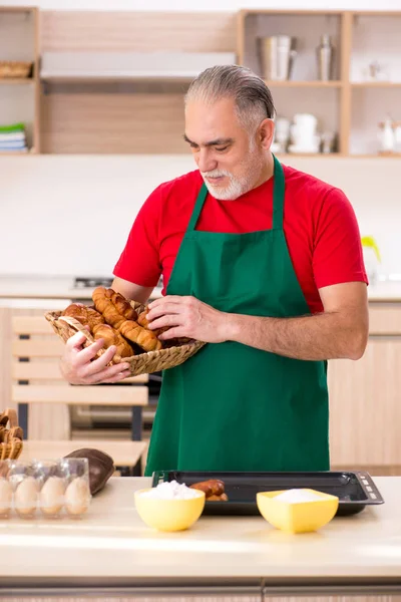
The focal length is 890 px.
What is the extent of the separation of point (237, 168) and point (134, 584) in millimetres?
968

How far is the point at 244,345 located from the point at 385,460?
8.97 feet

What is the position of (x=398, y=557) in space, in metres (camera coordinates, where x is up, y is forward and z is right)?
(-0.38, 1.33, 0.30)

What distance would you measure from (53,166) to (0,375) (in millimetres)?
1298

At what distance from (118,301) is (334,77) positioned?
325 centimetres

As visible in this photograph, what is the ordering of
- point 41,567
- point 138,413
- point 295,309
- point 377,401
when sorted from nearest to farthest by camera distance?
point 41,567 → point 295,309 → point 138,413 → point 377,401

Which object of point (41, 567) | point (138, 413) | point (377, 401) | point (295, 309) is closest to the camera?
point (41, 567)

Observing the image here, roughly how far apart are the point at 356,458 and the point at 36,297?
5.84 feet

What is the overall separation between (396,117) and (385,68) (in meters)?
0.28

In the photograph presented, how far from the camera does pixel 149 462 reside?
2088 millimetres

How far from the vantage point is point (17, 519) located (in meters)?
1.50

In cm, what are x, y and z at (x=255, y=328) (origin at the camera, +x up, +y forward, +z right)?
(-6, 188, 12)

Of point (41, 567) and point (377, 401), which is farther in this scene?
point (377, 401)

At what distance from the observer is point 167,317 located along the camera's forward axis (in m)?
1.85

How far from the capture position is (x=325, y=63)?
4742mm

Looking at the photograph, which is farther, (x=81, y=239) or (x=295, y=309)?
(x=81, y=239)

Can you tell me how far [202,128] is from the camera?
6.18ft

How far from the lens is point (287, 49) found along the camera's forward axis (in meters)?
4.71

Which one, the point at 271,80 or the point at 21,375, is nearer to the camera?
the point at 21,375

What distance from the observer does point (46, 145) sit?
502 centimetres

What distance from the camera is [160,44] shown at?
195 inches

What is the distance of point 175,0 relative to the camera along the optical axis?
4965mm

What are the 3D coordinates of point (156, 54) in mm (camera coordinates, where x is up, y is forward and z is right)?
(1304, 4719, -231)
